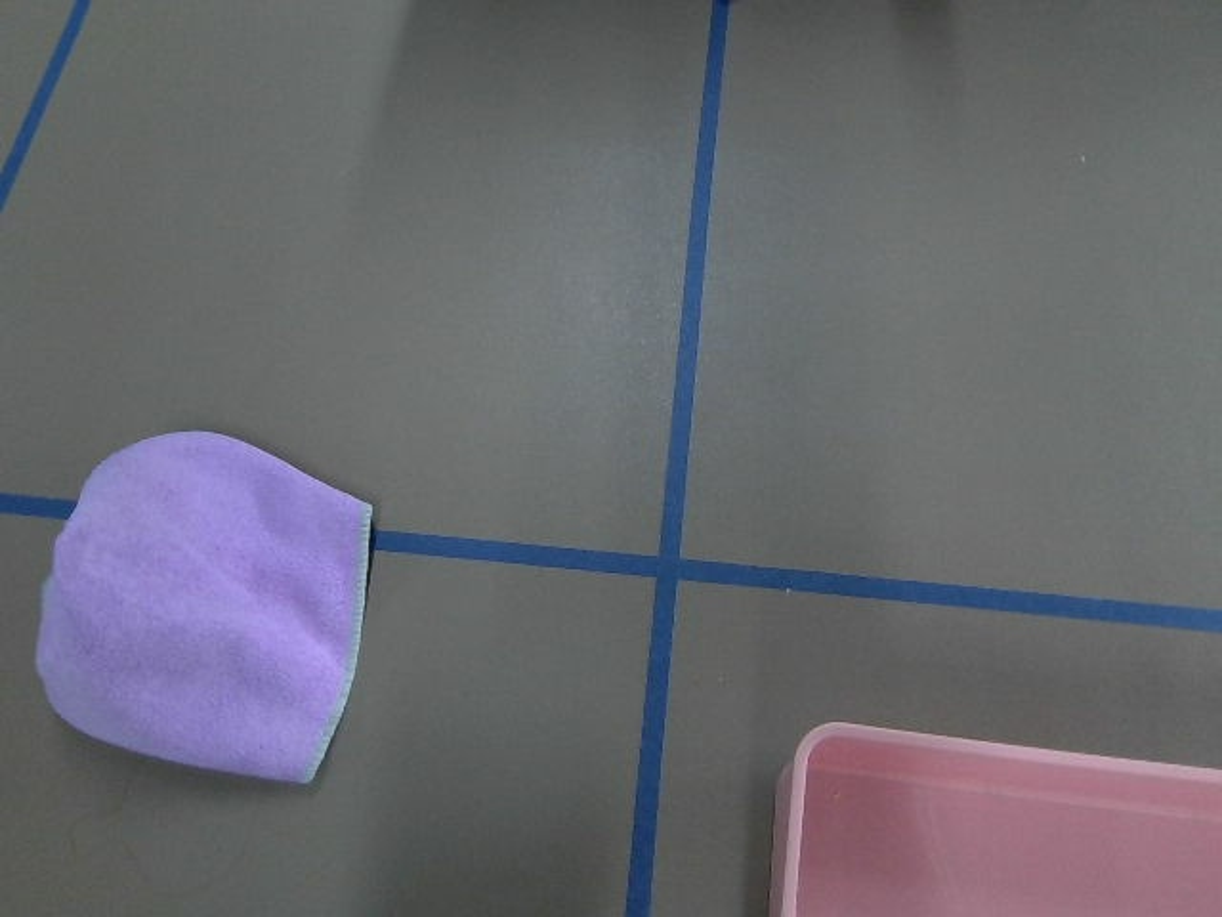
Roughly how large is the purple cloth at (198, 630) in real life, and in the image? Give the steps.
Actual size ≈ 14.4 cm
Edge pixels: (166, 757), (247, 446)
Size in pixels = √((247 − 166)² + (757 − 446)²) = 321 px
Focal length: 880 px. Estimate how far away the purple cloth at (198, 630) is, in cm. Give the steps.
Depth = focal length × actual size ÷ size in pixels = 880 × 14.4 ÷ 321 = 39.5 cm
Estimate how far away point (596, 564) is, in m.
0.421
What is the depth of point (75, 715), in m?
0.379
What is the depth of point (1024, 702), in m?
0.394
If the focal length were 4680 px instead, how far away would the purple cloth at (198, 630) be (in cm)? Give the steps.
Depth = focal length × actual size ÷ size in pixels = 4680 × 14.4 ÷ 321 = 209.9 cm
